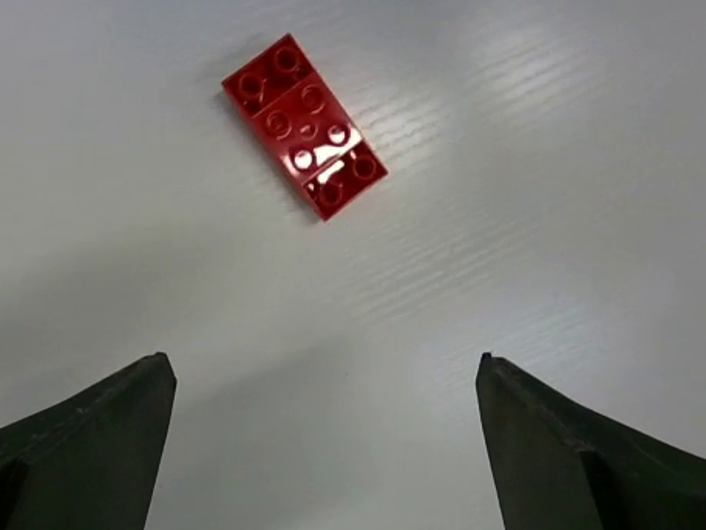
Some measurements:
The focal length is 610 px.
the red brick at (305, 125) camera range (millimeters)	231
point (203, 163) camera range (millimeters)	242
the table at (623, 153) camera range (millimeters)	276
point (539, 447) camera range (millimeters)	100
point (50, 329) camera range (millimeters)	234
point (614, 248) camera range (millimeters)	278
